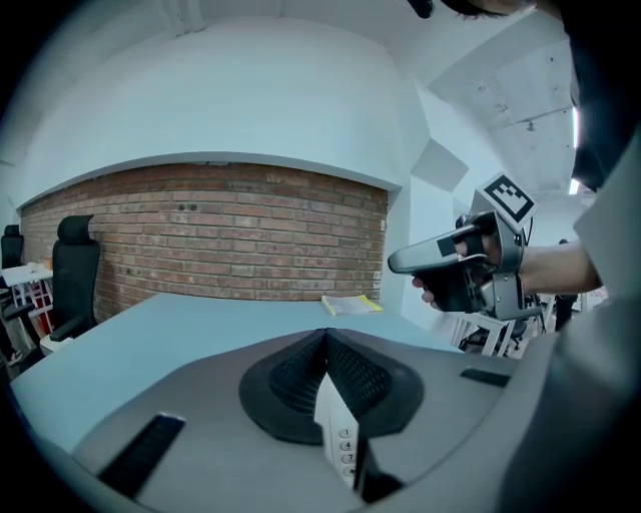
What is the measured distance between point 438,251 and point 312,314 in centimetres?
59.3

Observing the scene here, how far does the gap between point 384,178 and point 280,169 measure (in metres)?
0.536

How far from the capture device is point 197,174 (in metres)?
0.584

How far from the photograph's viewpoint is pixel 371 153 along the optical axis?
683 mm

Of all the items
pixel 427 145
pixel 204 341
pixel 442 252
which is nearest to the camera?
pixel 442 252

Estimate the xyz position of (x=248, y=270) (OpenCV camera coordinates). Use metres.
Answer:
(-0.361, 0.074, 0.696)

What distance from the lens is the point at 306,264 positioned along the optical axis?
0.775 meters

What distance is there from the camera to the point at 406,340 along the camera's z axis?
1.493ft

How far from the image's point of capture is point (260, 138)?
1.758 ft

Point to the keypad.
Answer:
(343, 445)

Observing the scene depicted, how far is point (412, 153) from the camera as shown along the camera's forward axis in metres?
0.652

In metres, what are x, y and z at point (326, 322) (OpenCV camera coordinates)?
(0.013, 0.271, 0.578)

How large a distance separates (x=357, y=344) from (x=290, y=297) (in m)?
0.726

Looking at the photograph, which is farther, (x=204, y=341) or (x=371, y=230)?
(x=371, y=230)

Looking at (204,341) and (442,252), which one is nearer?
(442,252)

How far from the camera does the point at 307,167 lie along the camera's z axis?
2.179 ft

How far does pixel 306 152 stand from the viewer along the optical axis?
1.958 feet

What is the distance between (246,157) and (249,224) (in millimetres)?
311
